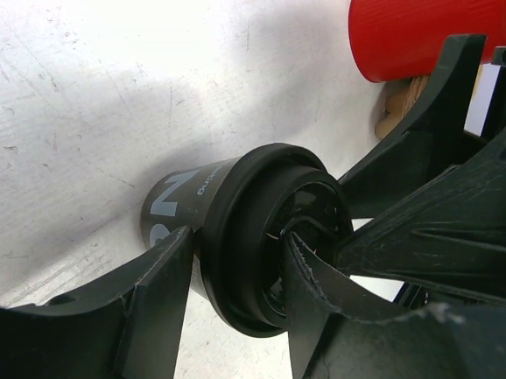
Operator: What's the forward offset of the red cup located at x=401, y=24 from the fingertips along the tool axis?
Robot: 24.6cm more.
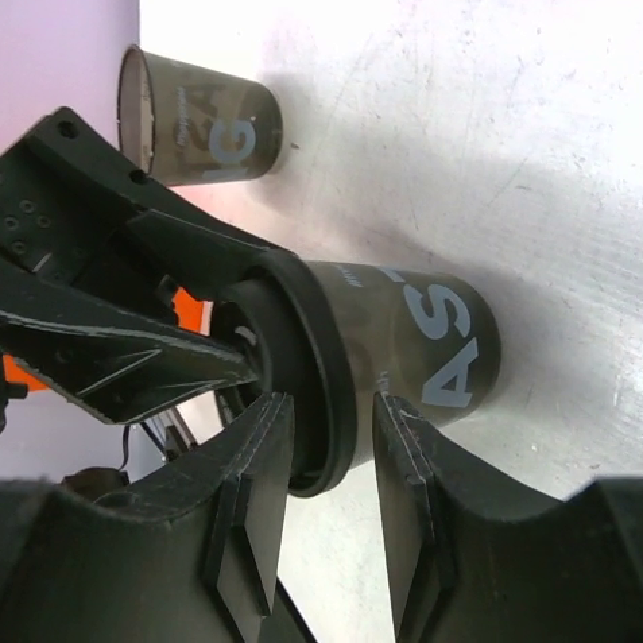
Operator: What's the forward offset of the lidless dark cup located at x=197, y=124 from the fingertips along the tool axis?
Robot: 20.4cm more.
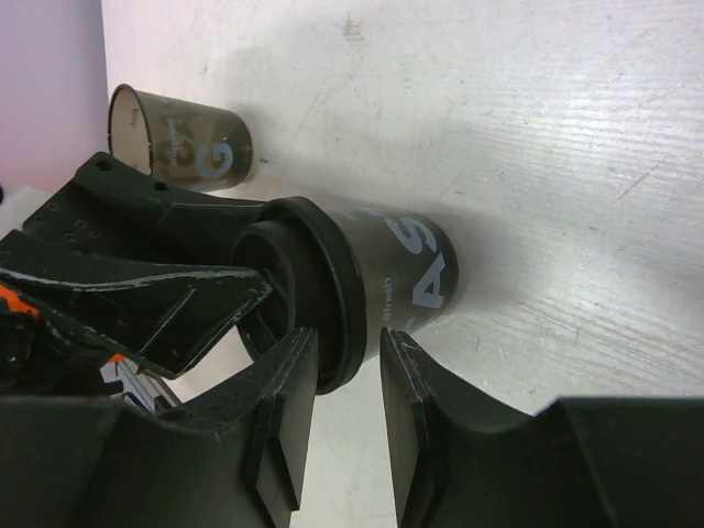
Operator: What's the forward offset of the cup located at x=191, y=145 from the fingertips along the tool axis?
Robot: 18.2cm more.
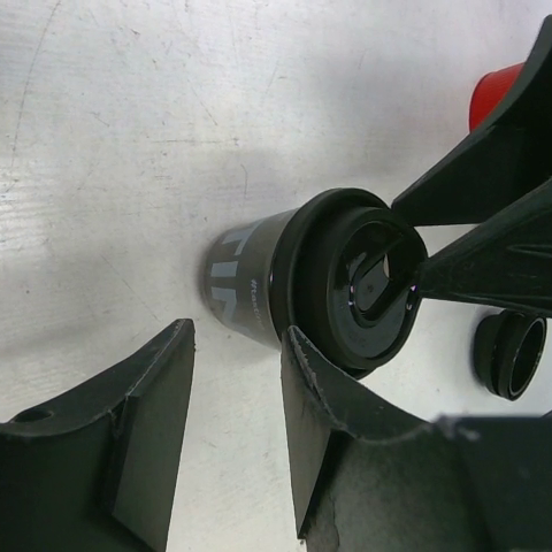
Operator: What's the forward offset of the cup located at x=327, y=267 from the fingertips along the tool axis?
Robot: 3.7cm more.
